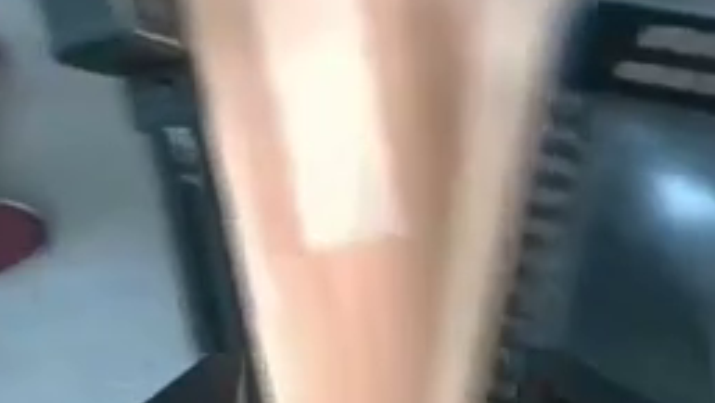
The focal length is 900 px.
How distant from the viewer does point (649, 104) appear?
0.224 metres

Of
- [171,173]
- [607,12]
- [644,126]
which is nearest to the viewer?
[607,12]

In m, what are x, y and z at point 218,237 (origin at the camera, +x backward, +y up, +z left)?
(-0.283, -0.012, 0.044)

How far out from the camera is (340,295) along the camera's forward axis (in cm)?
28.0

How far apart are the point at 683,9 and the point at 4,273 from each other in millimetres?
1063

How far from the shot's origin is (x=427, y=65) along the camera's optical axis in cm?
27.5

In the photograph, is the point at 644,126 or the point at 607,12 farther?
the point at 644,126

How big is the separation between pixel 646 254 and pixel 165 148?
0.147 metres

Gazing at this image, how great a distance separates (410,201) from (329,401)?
2.66 inches

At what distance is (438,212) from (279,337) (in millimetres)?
63

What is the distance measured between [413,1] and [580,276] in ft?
0.324

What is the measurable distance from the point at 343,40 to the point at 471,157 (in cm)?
6.6

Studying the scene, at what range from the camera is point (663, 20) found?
0.179 meters

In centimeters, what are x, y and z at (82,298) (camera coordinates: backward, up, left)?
(-111.7, -12.3, 35.0)

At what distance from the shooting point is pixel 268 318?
28.3cm

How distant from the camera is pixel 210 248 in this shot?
0.929 feet

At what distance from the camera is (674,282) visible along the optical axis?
0.747ft

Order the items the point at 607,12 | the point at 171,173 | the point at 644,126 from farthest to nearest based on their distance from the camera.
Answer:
the point at 171,173 > the point at 644,126 > the point at 607,12

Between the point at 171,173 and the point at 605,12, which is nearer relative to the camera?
the point at 605,12

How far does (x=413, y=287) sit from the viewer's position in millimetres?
277

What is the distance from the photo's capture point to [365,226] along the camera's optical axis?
27.8cm

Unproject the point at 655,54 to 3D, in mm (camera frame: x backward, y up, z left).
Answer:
(-196, 31, -62)

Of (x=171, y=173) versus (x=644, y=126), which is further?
(x=171, y=173)
